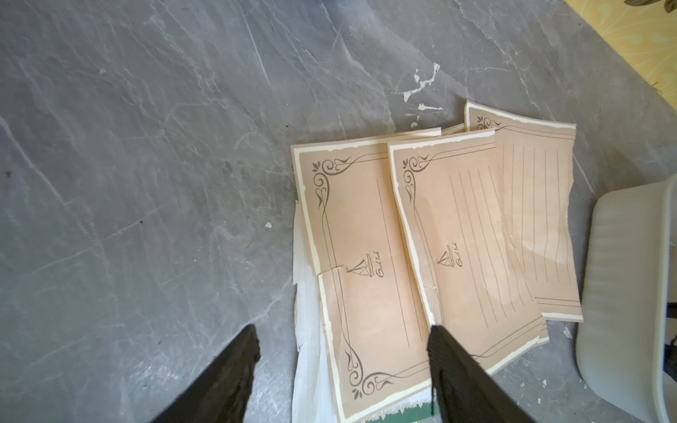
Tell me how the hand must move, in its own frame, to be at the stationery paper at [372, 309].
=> right 2.4 centimeters; down 5.7 centimeters; forward 6.2 centimeters
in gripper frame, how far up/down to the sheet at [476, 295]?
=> down 6.5 centimeters
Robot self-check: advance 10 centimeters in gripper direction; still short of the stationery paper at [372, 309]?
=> no
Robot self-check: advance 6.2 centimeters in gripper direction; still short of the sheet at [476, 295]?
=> yes
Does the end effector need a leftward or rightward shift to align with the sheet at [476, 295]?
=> right
